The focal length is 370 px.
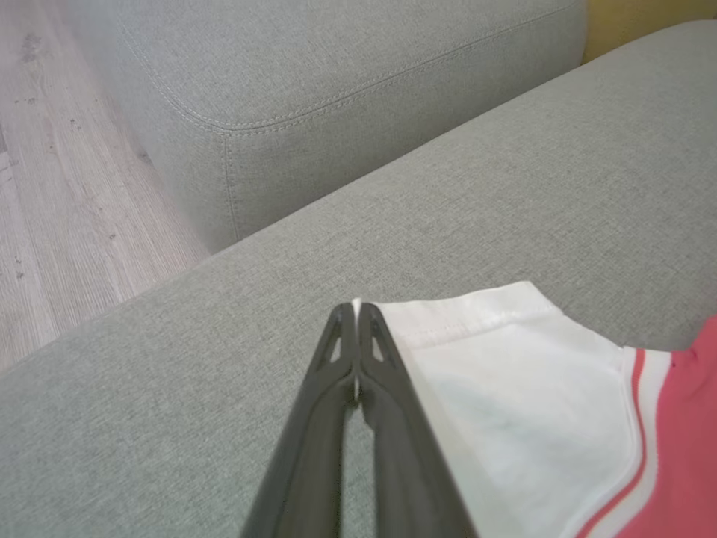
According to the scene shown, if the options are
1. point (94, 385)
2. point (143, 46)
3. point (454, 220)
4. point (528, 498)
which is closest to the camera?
point (528, 498)

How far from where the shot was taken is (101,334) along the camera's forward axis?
0.637ft

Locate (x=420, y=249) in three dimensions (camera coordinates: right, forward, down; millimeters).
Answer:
(35, 208, -11)

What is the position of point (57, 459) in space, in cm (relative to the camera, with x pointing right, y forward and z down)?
(-13.4, 15.2, 8.5)

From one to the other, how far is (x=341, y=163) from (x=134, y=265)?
1.477 ft

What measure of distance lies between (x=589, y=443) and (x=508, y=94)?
409mm

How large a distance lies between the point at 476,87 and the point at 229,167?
0.28m

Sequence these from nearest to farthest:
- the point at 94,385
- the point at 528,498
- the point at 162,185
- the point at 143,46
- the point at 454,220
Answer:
1. the point at 528,498
2. the point at 94,385
3. the point at 454,220
4. the point at 143,46
5. the point at 162,185

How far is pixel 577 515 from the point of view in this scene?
132 mm

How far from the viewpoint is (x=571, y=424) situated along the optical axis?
0.483 ft

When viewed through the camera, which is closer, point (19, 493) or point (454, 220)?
point (19, 493)

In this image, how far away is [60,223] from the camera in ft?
2.10

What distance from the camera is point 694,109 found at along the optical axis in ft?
0.92

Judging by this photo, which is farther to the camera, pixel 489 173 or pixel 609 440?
pixel 489 173

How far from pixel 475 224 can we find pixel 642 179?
0.395ft

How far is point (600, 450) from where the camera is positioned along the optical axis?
5.60 inches

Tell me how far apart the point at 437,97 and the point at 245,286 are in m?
0.30

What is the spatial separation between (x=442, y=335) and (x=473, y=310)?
0.89 inches

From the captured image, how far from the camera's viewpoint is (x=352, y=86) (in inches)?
13.25

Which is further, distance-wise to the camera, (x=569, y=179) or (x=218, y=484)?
(x=569, y=179)

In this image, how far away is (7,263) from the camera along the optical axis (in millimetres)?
600

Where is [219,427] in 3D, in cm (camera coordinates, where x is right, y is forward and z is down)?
(-6.1, 15.7, 7.0)

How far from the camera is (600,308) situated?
0.18 meters
